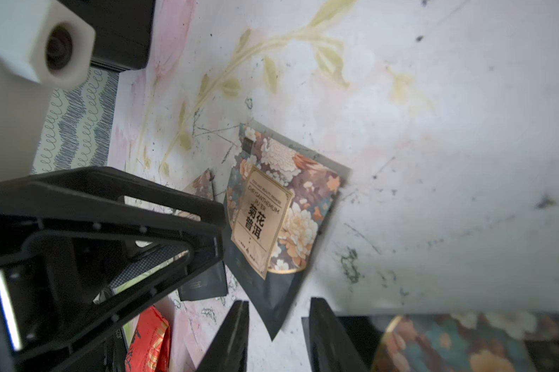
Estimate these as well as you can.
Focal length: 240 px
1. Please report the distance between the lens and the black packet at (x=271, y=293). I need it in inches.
Close to 5.2 inches.
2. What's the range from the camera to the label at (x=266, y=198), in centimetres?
Close to 13.7 centimetres.
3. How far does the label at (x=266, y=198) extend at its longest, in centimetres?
About 5.0 centimetres, I think.
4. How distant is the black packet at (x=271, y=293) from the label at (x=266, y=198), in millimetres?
Roughly 49 millimetres.
